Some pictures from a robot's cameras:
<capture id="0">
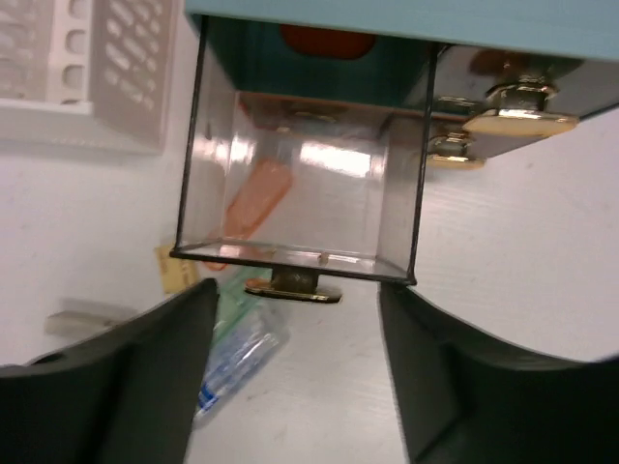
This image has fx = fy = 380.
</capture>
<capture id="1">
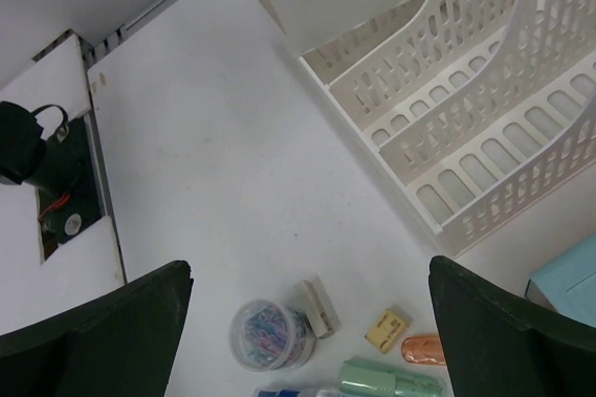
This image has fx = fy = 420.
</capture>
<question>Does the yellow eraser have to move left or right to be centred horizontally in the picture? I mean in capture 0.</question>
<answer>right</answer>
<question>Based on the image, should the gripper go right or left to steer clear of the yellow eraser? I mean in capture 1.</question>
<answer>left</answer>
